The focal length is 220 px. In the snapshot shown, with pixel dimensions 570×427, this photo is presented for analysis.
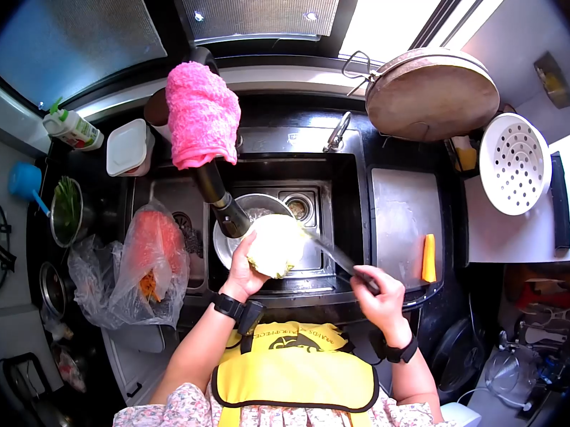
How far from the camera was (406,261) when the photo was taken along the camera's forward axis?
504mm

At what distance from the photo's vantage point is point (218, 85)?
6.74 inches

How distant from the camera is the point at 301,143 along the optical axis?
0.538 meters

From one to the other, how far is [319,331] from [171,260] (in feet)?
1.208

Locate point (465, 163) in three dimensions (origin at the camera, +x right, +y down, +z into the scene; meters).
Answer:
(0.551, -0.150, 0.489)

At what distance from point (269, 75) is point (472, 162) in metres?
0.659

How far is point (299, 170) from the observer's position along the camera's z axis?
0.826 metres

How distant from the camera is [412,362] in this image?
0.269m

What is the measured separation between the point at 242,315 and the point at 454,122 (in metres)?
0.666

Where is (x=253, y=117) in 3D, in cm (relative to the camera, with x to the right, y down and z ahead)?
(-8.3, -25.3, 53.4)

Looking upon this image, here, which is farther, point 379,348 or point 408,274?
point 408,274

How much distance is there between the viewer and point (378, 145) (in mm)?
547

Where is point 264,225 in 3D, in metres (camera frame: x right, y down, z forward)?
(-0.042, 0.024, 0.447)

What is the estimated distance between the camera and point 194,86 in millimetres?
149

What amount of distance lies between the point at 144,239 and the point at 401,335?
21.86 inches

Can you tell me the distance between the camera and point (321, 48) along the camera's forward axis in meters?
0.429

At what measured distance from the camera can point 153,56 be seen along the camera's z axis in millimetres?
340

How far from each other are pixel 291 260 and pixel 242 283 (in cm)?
10.9

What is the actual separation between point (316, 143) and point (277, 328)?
0.445 metres
